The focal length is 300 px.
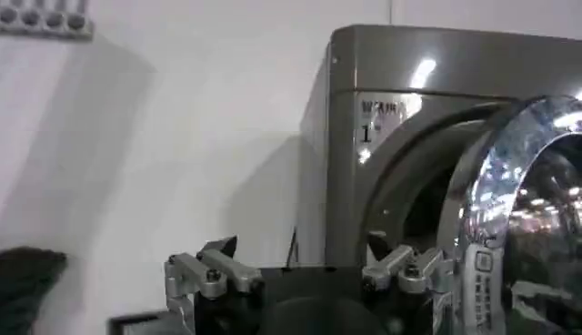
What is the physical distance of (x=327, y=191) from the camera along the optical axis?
56.0 cm

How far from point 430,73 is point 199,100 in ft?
3.266

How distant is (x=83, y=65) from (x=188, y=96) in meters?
0.491

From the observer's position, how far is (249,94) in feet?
4.328

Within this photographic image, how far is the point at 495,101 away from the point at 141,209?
1237 mm

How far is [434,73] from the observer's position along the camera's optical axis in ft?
1.860

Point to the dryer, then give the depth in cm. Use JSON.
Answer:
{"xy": [409, 63], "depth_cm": 56.7}

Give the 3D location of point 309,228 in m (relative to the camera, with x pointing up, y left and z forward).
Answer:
(-0.155, -0.053, 0.774)

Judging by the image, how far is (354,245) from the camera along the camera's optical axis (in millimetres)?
532

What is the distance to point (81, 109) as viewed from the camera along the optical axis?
1284mm

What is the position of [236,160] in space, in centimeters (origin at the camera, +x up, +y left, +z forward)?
(3.0, 22.1, 127.6)

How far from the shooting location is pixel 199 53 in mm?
1335

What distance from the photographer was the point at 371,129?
549mm

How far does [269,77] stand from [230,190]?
52.6 centimetres

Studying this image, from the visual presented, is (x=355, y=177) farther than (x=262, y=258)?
No

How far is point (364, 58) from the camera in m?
0.568

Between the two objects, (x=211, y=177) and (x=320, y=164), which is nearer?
(x=320, y=164)
